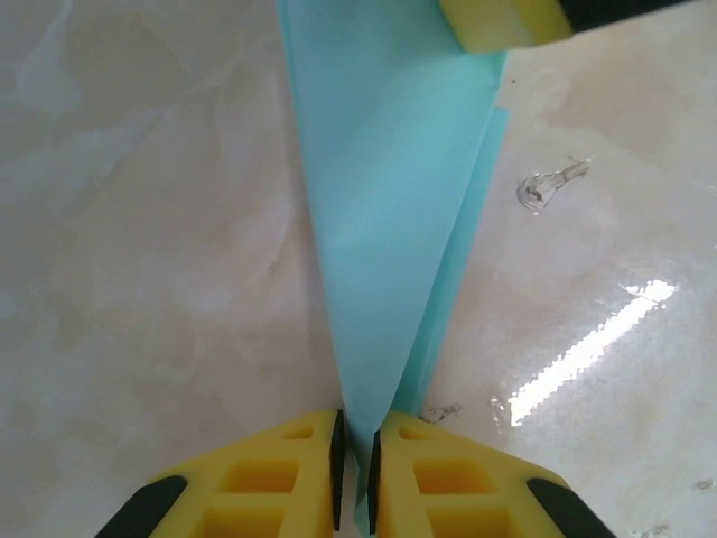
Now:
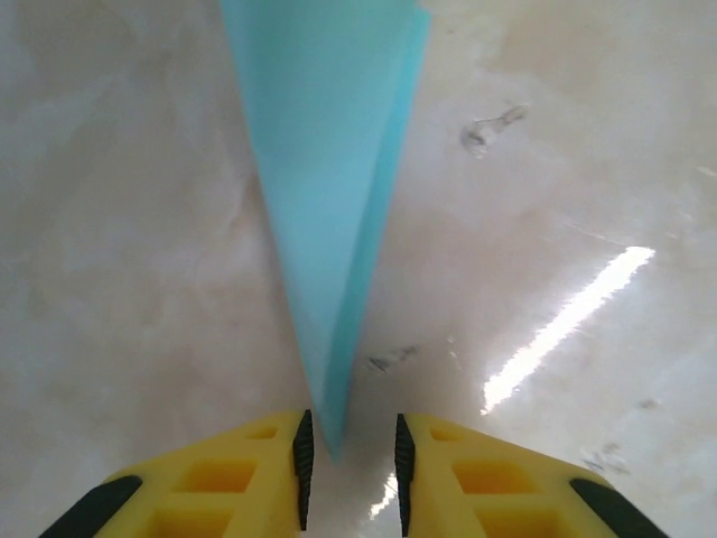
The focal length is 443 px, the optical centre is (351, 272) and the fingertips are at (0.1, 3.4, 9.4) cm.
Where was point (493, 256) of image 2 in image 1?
[543, 317]
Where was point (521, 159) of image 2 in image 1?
[580, 217]
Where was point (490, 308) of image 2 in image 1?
[536, 372]
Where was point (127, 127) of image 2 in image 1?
[169, 162]
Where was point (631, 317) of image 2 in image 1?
[689, 391]
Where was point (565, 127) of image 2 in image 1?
[629, 185]
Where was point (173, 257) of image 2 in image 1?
[207, 297]
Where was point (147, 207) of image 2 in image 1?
[183, 245]
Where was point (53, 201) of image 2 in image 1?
[88, 232]
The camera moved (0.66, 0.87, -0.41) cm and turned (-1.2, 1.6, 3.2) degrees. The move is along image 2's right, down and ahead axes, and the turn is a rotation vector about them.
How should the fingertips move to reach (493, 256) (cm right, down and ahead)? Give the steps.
Match in image 1: (543, 317)
Lens distortion: small
With the camera's turn undone = (543, 317) rotated by (1.2, -1.6, -3.2) degrees = (530, 297)
Shift in y = 297 − 256 = 41 px
Pixels from centre = 297 − 272 = 25 px
Depth = (focal length × move down − pixels from centre × move ahead) / shift = (443 × 0.87 − 25 × (-0.41)) / 41 = (385.41 − (-10.25)) / 41 = 395.66 / 41 = 9.7 cm
Right of the camera = (x − centre x) × depth / focal length = (493 − 351) × 9.7 / 443 = 3.1 cm
Down from the camera = (y − centre y) × depth / focal length = (256 − 272) × 9.7 / 443 = -0.4 cm
Offset = (right, down, depth) − fingertips = (3.1, -0.4, 9.7) − (0.1, 3.4, 9.4) = (3.0, -3.8, 0.3) cm
Between the fingers? no
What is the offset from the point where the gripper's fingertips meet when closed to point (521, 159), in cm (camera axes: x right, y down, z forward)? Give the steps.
Match in image 1: (580, 217)
Lens distortion: small
With the camera's turn undone = (580, 217) rotated by (1.2, -1.6, -3.2) degrees = (562, 196)
Shift in x = 562 − 521 = 41 px
Pixels from centre = 562 − 351 = 211 px
Depth = (focal length × move right − pixels from centre × move ahead) / shift = (443 × 0.66 − 211 × (-0.41)) / 41 = (292.38 − (-86.51)) / 41 = 378.89 / 41 = 9.2 cm
Right of the camera = (x − centre x) × depth / focal length = (521 − 351) × 9.2 / 443 = 3.5 cm
Down from the camera = (y − centre y) × depth / focal length = (159 − 272) × 9.2 / 443 = -2.3 cm
Offset = (right, down, depth) − fingertips = (3.5, -2.3, 9.2) − (0.1, 3.4, 9.4) = (3.4, -5.7, -0.2) cm
Between the fingers? no
